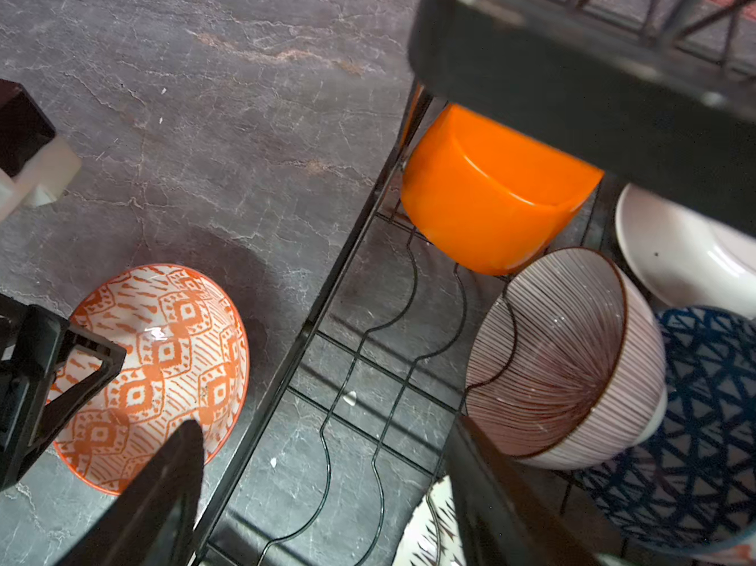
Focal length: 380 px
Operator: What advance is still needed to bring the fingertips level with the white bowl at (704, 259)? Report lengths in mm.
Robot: Estimated 127 millimeters.
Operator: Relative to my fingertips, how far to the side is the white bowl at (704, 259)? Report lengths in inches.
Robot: Best guess: 8.5 inches right.
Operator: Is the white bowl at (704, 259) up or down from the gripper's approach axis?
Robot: Move down.
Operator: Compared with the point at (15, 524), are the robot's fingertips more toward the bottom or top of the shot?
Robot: The robot's fingertips are closer to the top edge than the point at (15, 524).
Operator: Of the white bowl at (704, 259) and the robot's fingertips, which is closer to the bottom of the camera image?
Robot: The robot's fingertips are closer to the bottom edge than the white bowl at (704, 259).
